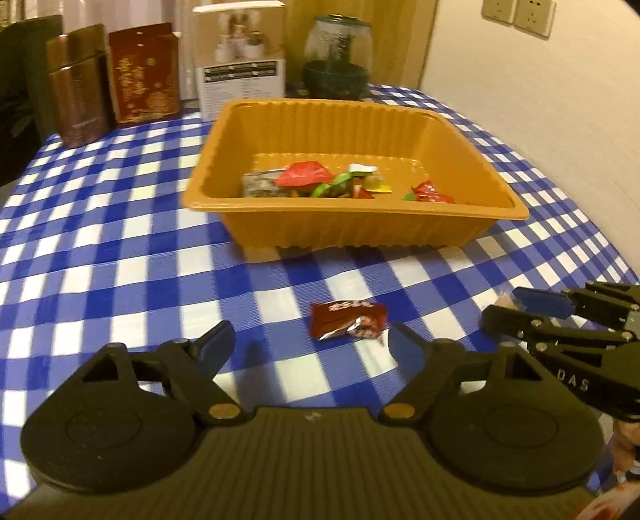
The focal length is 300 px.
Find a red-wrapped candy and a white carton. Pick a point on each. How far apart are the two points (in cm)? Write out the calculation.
Red-wrapped candy: pixel (348, 320), depth: about 19.2 cm
White carton: pixel (239, 68), depth: about 37.5 cm
Gap in the image plane: about 34.6 cm
Depth gap = 37.5 - 19.2 = 18.3 cm
Straight-line distance = sqrt(gap in the image plane^2 + depth gap^2) = sqrt(34.6^2 + 18.3^2) = 39.1 cm
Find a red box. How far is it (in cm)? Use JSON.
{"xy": [143, 72], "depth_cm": 34.5}
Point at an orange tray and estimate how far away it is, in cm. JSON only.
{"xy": [352, 232], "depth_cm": 22.9}
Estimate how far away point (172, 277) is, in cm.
21.5
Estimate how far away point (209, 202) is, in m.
0.18
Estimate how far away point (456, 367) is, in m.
0.08
